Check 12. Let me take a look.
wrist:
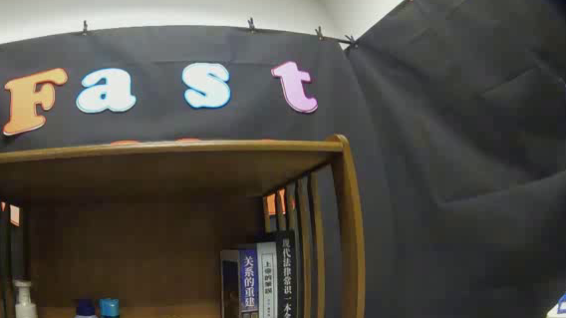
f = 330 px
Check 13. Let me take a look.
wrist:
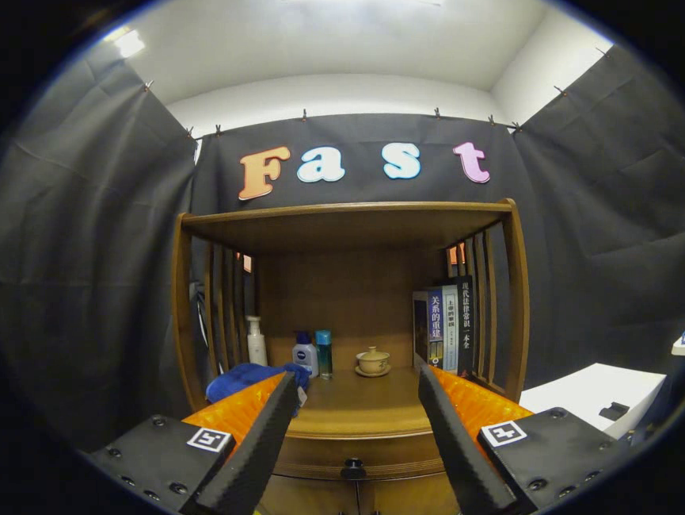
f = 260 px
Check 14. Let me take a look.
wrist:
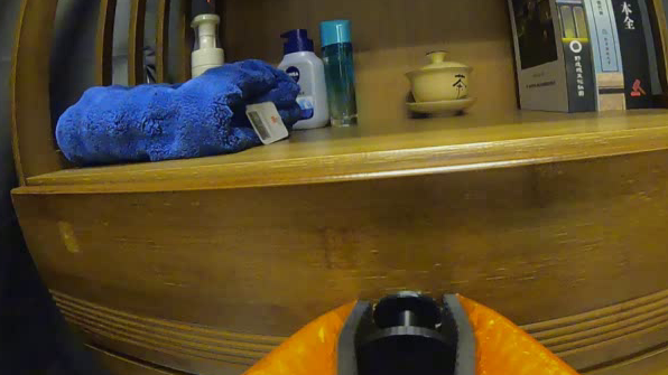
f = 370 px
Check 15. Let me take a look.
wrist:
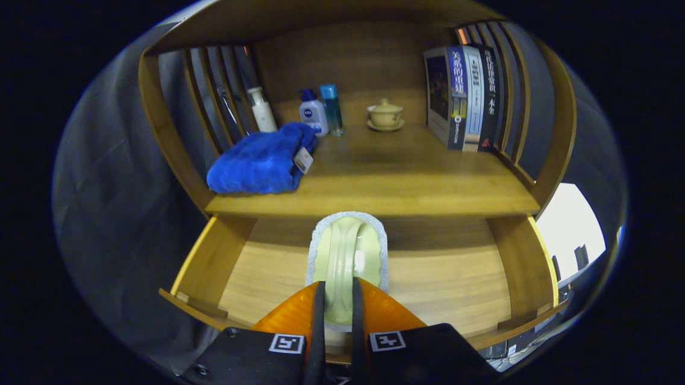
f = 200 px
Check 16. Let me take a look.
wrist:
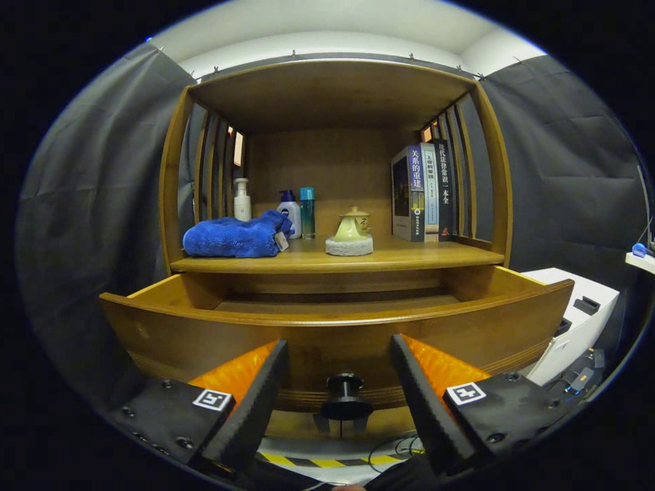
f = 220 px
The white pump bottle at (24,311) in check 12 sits 38.9 centimetres from the camera.
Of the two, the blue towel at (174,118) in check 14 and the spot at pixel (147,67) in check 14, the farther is the spot at pixel (147,67) in check 14.
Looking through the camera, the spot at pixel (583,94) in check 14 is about 27.5 centimetres away.
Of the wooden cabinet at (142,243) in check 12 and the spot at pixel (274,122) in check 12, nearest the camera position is the wooden cabinet at (142,243) in check 12.
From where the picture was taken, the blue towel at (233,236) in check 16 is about 32.3 centimetres away.
